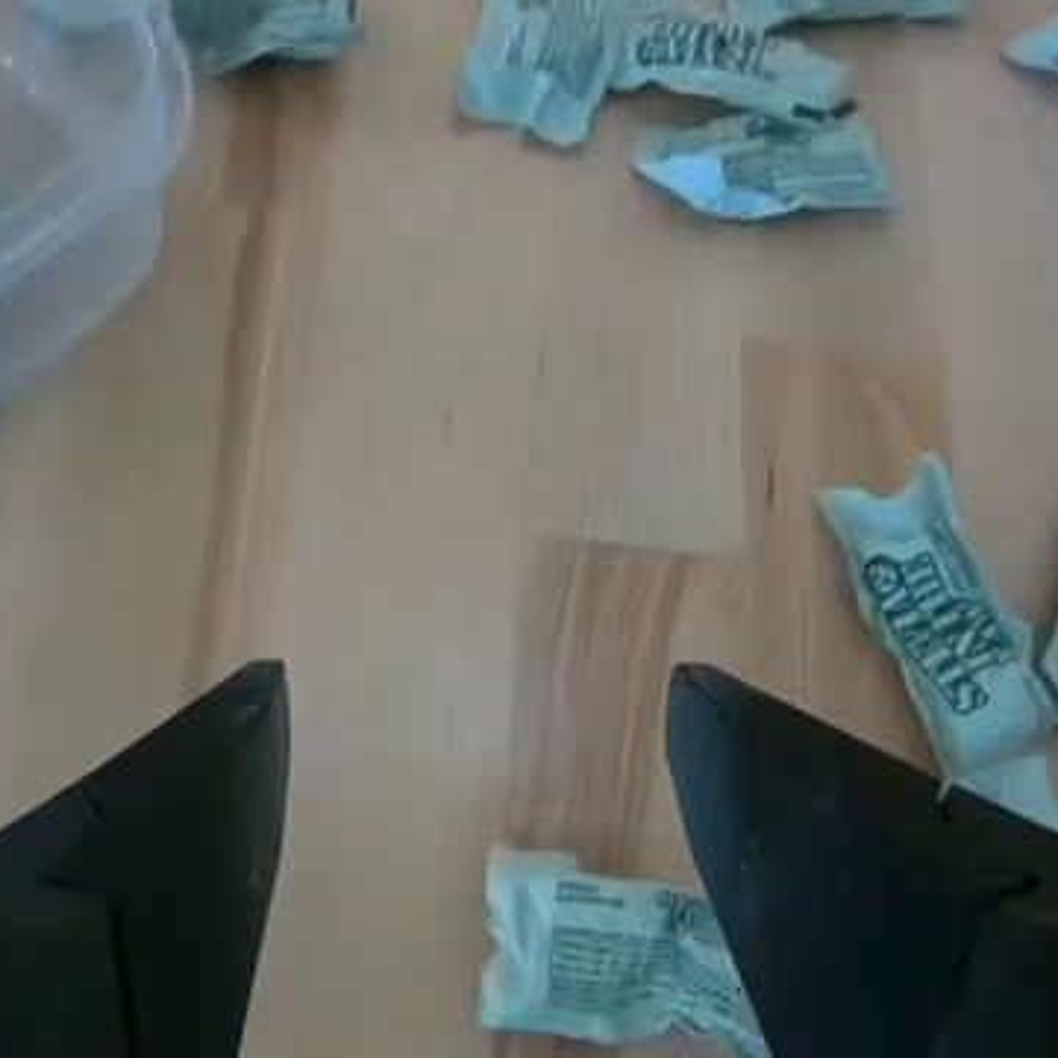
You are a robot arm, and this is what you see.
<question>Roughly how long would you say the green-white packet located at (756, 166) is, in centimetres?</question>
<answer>The longest visible dimension of the green-white packet located at (756, 166) is 5 cm.</answer>
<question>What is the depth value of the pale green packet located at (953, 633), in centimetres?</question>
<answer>The z-distance from the camera to the pale green packet located at (953, 633) is 17 cm.</answer>
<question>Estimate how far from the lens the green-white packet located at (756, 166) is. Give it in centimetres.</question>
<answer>From where the picture was taken, the green-white packet located at (756, 166) is about 20 cm away.</answer>
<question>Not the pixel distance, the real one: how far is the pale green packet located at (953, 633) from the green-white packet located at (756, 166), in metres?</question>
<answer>The real-world distance between the pale green packet located at (953, 633) and the green-white packet located at (756, 166) is approximately 0.10 m.</answer>
